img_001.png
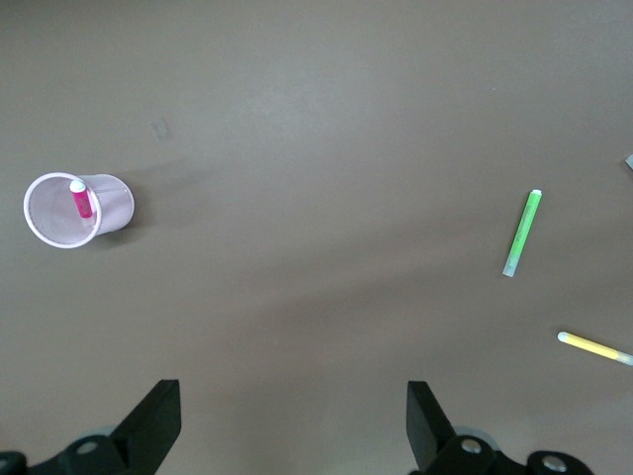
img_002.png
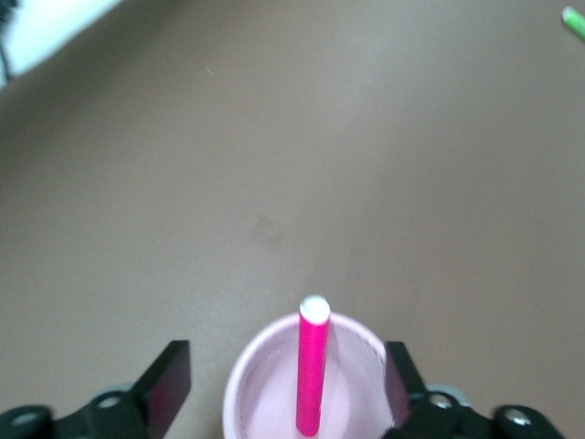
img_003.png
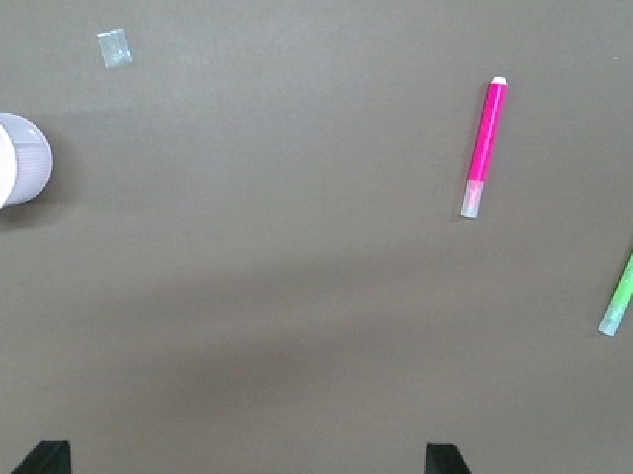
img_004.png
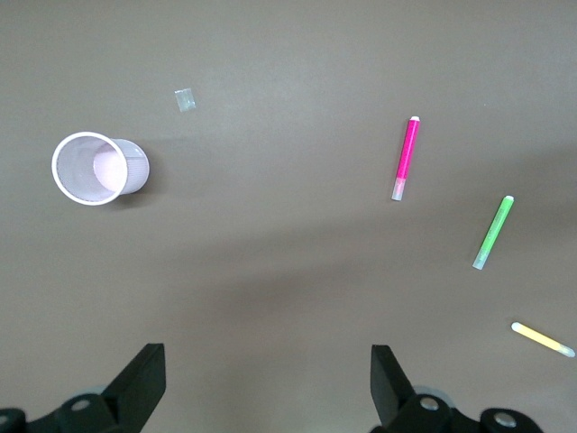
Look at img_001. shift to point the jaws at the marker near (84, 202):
10.6 inches left; 3.3 inches up
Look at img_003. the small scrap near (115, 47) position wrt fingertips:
5.4 inches left; 7.3 inches up; 14.3 inches forward
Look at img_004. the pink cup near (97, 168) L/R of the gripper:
left
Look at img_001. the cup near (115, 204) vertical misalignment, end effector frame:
3.2 inches up
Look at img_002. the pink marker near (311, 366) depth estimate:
7.2 inches
